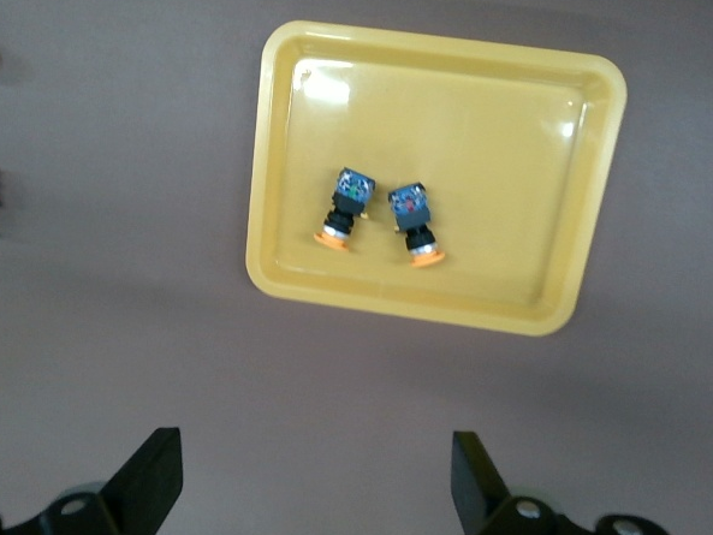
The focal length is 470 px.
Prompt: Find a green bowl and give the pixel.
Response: I can't see the green bowl here.

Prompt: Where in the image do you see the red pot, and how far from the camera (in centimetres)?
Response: I can't spot any red pot.

